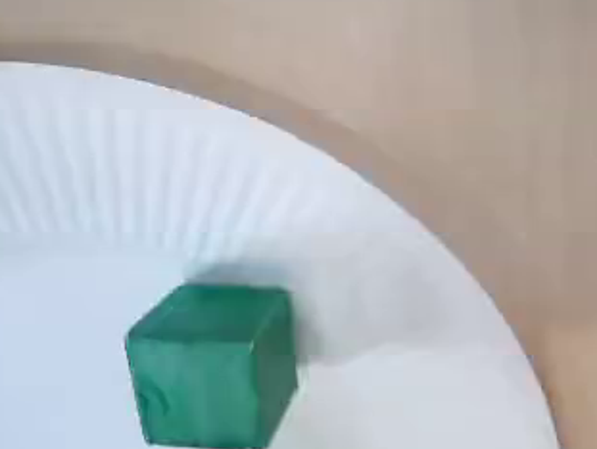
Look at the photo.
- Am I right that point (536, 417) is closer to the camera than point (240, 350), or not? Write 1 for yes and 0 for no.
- 0
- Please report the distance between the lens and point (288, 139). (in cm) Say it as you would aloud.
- eleven centimetres
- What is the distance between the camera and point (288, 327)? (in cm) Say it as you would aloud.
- twelve centimetres
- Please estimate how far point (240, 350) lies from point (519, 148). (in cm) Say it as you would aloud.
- six centimetres
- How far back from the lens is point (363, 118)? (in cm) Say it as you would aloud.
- twelve centimetres
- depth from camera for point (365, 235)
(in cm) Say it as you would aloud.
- twelve centimetres
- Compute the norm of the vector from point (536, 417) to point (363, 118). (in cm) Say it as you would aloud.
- seven centimetres
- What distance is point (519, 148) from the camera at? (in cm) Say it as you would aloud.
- twelve centimetres
